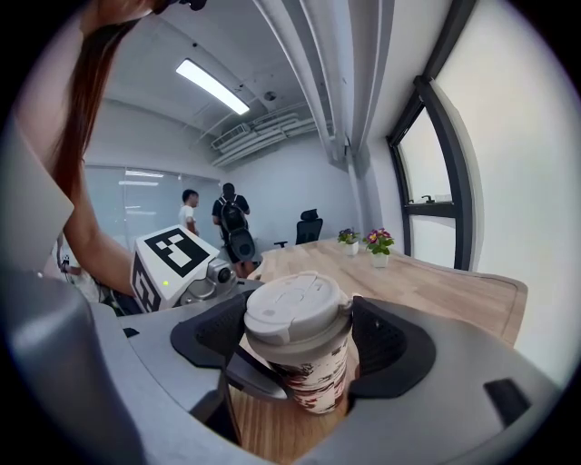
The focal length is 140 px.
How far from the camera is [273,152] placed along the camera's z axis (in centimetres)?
298.2

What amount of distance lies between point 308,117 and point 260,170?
1.62 m

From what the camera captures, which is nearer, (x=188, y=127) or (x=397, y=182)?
(x=397, y=182)

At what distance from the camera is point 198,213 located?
2.73m

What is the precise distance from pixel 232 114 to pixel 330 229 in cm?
325.7

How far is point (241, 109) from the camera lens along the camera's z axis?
162.9 centimetres

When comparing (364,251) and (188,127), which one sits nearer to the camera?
(364,251)

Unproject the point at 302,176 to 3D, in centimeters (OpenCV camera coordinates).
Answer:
(13.8, -118.1, 284.8)

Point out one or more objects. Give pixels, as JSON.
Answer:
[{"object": "travel cup", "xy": [320, 376]}]

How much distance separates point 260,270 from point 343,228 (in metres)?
2.29

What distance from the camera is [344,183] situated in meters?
2.60

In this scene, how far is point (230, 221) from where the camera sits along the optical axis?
6.219 ft

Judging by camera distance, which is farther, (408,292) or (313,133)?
(313,133)

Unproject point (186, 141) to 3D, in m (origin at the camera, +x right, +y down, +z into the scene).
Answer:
(-2.443, -2.005, 2.243)

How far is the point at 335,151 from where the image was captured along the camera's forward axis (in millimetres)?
2122

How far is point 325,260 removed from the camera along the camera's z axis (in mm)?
741

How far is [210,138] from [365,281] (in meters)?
4.36

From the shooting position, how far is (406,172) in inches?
47.53
